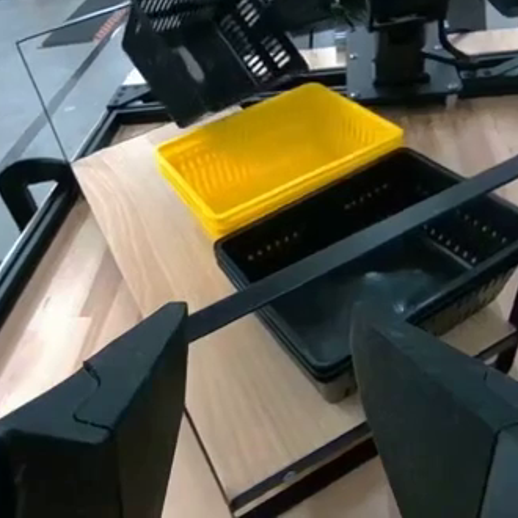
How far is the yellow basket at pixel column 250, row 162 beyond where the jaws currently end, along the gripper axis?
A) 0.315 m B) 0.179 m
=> A)
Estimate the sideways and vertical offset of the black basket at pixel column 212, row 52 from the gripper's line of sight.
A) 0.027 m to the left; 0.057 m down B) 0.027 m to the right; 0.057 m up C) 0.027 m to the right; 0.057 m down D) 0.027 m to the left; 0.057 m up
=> D)
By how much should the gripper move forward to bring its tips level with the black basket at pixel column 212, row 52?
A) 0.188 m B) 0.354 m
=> B)
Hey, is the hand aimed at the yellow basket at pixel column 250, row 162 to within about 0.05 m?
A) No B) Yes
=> B)
